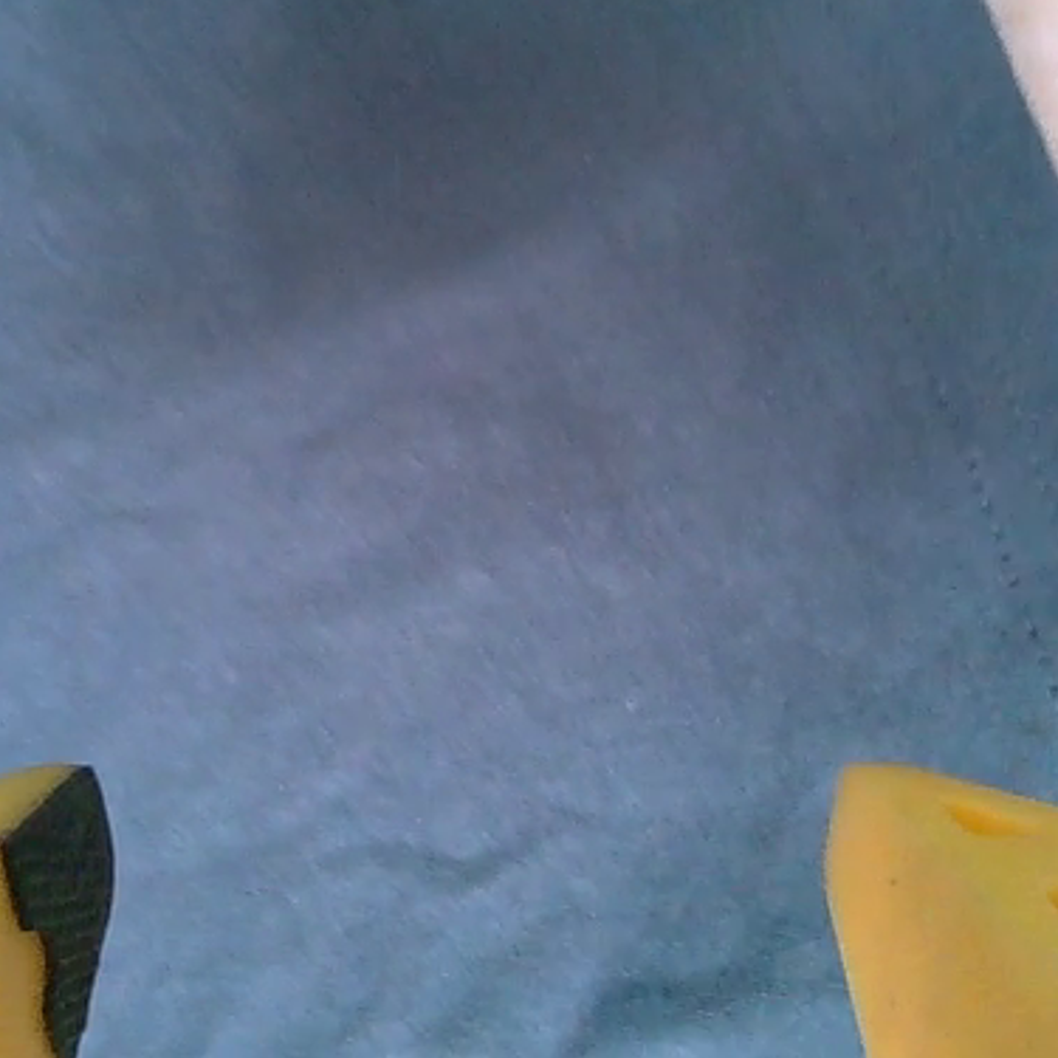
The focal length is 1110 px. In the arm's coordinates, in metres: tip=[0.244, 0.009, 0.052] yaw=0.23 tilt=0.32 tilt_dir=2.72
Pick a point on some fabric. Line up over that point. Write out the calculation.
Fabric: pixel (337, 277)
Going straight down, the gripper lands at: (558, 603)
Error right in the image: about -0.026 m
Error up in the image: about 0.039 m
Image right, in the arm's axes = (cos(yaw), sin(yaw)) = (cos(0.23), sin(0.23)) = (0.974, 0.228)
Image up, in the arm's axes = (-sin(yaw), cos(yaw)) = (-0.228, 0.974)
Move = error right * image right + error up * image up = -0.026 * (0.974, 0.228) + 0.039 * (-0.228, 0.974) = (-0.034, 0.032) m
New position = tip + move = (0.244, 0.009) + (-0.034, 0.032) = (0.210, 0.041) m
Length of the move = sqrt((-0.034)^2 + 0.032^2) = 0.047 m
Lined up before the move (within 0.02 m)? 0.047 >= 0.02, so no
